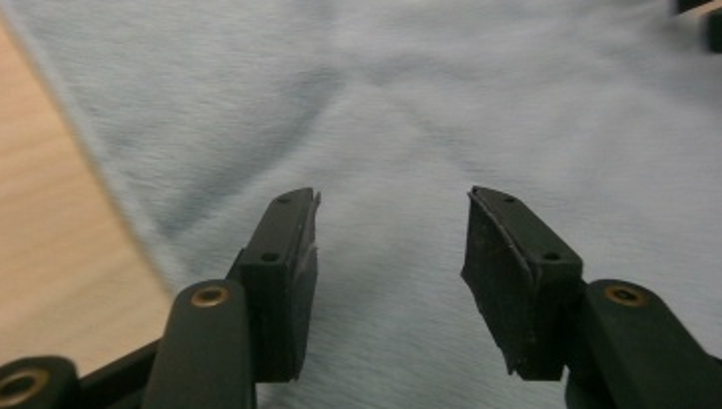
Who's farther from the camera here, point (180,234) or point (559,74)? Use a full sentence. Of the two, point (180,234) and point (559,74), the farther is point (559,74).
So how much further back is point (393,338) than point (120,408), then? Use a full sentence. Point (393,338) is farther from the camera than point (120,408) by 2.8 in.
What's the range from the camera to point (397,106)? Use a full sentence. Point (397,106) sits 7.3 in from the camera.
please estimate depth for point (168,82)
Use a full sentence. From the viewpoint of this photo, point (168,82) is 6.5 in away.
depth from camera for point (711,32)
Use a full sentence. The distance between the lens and point (711,32) is 8.5 in.
